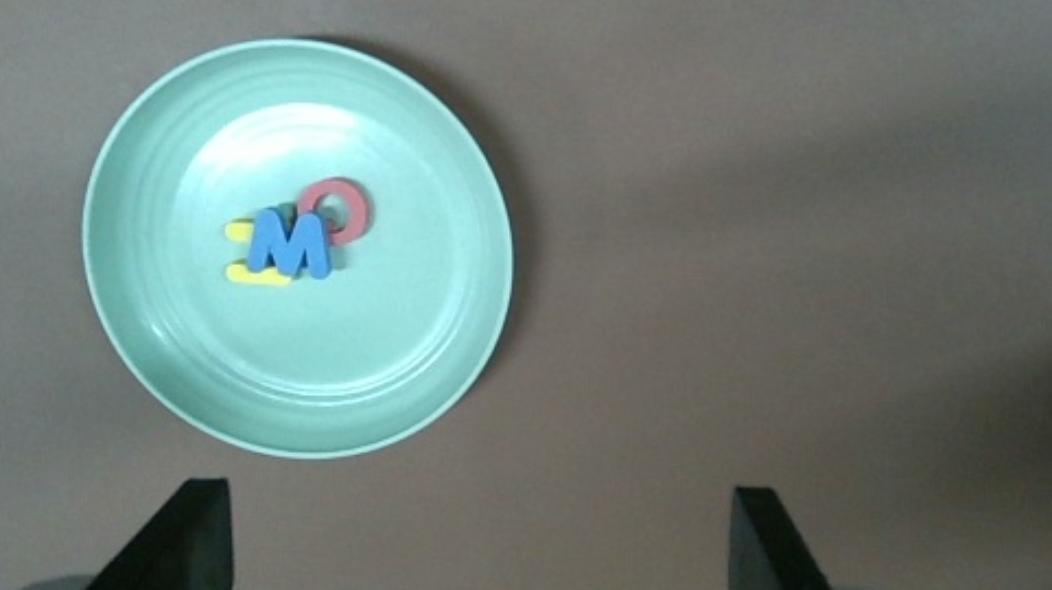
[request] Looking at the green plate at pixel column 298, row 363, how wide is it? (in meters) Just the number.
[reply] 0.198
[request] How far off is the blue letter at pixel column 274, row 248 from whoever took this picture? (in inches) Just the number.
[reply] 15.5
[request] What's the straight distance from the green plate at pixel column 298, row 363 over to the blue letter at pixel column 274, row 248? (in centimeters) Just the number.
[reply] 6.4
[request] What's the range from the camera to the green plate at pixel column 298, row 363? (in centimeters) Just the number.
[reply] 41.9
